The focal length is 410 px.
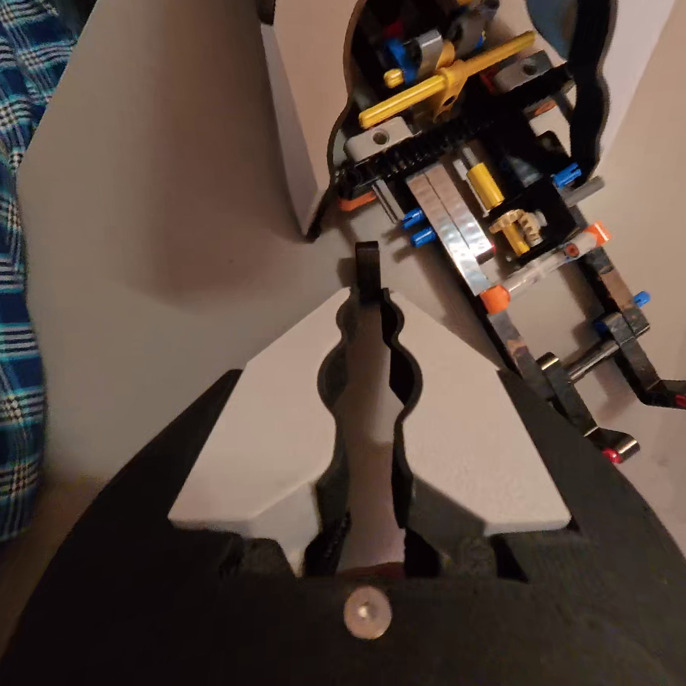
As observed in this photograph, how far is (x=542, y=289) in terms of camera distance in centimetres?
15.9

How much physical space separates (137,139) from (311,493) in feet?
0.48

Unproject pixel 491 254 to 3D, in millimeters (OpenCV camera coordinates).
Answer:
(56, -33, 147)

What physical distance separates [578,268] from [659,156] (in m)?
0.06

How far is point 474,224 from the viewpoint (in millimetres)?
146

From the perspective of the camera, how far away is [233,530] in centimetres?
6.5

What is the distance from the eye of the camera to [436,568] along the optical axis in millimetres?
153

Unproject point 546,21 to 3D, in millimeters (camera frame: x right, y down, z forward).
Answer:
(74, -117, 139)

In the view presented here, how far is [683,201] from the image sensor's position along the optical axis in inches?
6.36

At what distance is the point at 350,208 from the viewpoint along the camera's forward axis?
0.482ft

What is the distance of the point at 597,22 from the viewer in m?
0.11

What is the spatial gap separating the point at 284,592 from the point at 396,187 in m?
0.14

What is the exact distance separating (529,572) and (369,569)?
0.11 metres

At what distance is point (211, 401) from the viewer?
8.8cm

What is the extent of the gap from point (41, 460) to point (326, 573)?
10.3cm

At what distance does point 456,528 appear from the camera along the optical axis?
0.220ft

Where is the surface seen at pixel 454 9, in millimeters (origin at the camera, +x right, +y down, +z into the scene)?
(41, -123, 143)

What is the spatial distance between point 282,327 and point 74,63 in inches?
4.72
